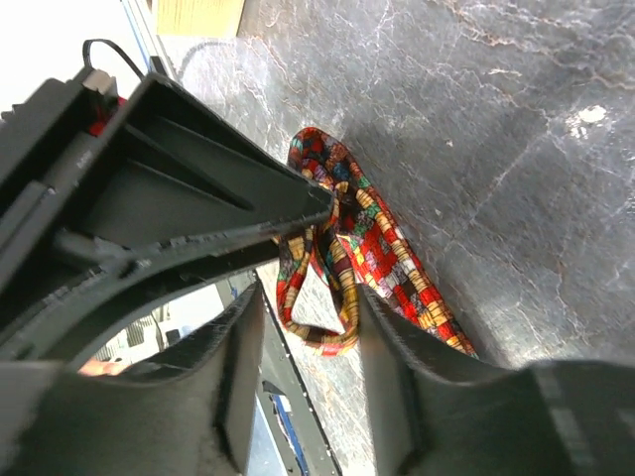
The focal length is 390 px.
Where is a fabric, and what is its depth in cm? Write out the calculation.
Pixel: (360, 247)
Edges: (278, 308), (402, 233)
Span in the image = √((402 - 278)² + (308 - 233)²) = 145 px
True span ≈ 5.9 cm
Depth = focal length · true span / span in the image = 390 · 5.9 / 145 = 15.9 cm
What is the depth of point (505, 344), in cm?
13.3
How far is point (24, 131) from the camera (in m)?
0.110
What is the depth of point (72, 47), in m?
0.626
